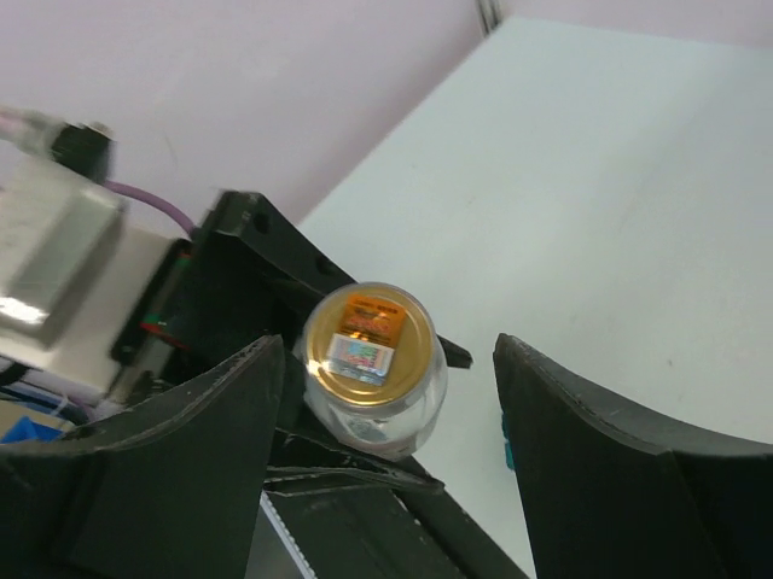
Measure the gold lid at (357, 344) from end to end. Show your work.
Actual span ≈ 3.9 cm
Edges: (304, 344), (433, 344)
Apparent span = 433 - 304 = 129 px
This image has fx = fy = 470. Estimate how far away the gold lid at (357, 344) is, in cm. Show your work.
Distance from the camera = focal length · actual span / apparent span = 470 · 3.9 / 129 = 14.2 cm
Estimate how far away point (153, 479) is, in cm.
7.0
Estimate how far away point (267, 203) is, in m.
0.18
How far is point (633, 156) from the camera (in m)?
0.61
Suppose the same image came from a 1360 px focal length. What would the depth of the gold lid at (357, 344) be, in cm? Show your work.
Distance from the camera = focal length · actual span / apparent span = 1360 · 3.9 / 129 = 41.1 cm
